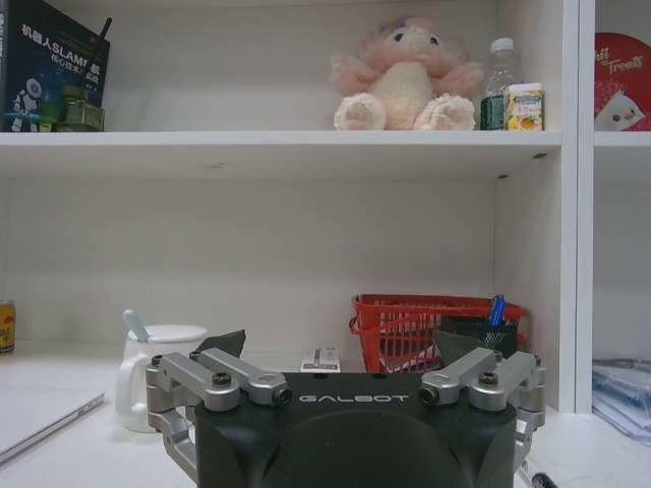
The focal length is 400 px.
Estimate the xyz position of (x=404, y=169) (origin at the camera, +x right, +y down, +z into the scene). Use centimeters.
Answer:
(13.4, -12.7, 63.8)

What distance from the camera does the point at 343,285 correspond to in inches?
29.27

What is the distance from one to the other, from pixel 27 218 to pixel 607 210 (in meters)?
1.115

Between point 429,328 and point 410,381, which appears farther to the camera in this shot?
point 429,328

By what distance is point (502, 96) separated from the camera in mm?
590

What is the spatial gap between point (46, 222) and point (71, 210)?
5.9 centimetres

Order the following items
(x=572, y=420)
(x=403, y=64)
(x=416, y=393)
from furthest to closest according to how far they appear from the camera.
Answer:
(x=403, y=64), (x=572, y=420), (x=416, y=393)

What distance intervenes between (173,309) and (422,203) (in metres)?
0.516

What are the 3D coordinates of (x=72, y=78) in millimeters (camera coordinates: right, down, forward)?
(-457, -313, 727)

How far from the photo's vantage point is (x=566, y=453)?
377 mm

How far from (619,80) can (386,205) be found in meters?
0.425

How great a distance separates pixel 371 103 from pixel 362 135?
0.175ft

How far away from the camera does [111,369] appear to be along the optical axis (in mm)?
621

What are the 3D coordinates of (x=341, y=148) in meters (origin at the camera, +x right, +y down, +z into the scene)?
(0.028, -0.133, 0.533)

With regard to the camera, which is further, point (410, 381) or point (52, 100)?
point (52, 100)

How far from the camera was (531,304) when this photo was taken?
564mm

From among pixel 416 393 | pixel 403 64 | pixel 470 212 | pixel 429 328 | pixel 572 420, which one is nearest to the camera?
pixel 416 393

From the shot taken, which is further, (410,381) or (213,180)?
(213,180)

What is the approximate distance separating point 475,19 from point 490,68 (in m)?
0.193

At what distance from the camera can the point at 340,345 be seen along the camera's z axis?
74.0 cm

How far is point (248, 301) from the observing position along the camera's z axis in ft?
2.489

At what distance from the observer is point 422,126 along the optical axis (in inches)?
21.21

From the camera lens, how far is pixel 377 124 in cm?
53.8
